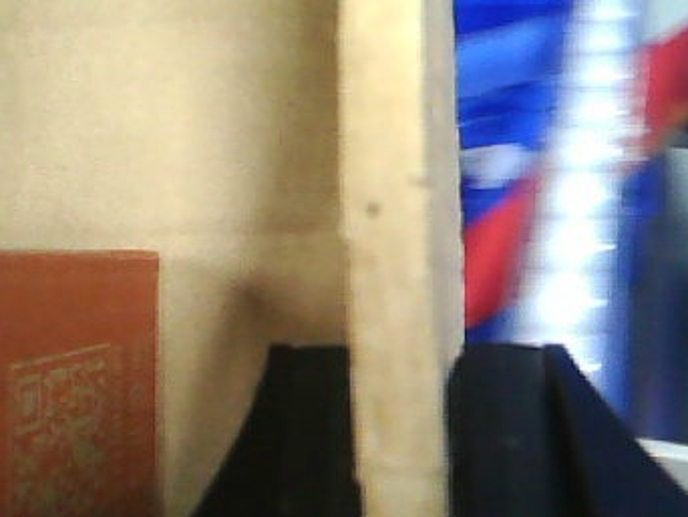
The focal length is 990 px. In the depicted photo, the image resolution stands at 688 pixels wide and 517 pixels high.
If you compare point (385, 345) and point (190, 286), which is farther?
point (190, 286)

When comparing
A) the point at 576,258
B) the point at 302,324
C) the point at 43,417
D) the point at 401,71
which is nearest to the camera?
the point at 401,71

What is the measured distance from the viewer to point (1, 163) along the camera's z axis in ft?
0.895

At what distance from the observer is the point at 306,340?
259mm

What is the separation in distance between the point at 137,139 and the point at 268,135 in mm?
34

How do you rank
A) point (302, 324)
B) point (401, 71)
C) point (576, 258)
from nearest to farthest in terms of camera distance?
point (401, 71)
point (302, 324)
point (576, 258)

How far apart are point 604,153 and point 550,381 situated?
395 millimetres

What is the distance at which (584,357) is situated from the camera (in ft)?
1.316

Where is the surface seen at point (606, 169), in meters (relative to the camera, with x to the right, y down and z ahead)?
(0.127, -0.042, 0.473)

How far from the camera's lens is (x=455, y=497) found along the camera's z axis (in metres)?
0.088

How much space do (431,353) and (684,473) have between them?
0.266 meters

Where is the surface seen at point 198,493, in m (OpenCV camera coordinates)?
(-0.035, 0.057, 0.256)

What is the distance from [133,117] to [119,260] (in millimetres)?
48

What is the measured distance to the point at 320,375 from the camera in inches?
4.22

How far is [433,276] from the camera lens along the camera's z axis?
82mm

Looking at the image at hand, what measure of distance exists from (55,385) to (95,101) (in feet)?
0.286

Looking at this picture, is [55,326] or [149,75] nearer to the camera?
[55,326]

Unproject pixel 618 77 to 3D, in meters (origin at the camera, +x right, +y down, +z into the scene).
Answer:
(0.150, -0.098, 0.529)

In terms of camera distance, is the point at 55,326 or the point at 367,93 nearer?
the point at 367,93

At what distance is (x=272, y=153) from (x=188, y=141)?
2.2cm

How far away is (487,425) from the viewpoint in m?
0.099

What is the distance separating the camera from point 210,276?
26.5cm

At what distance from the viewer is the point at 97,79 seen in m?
0.263
